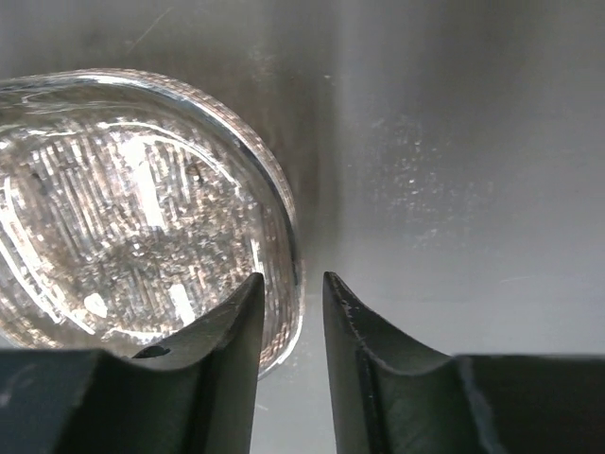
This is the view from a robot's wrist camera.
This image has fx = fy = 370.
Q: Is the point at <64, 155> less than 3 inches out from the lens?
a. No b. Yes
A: a.
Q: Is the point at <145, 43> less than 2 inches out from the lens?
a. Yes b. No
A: b.
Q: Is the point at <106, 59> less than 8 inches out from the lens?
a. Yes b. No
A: a.
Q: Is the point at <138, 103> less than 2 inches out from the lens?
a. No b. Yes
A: a.
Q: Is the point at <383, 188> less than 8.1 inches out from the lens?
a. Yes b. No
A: a.
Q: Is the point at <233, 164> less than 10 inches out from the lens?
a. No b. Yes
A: b.
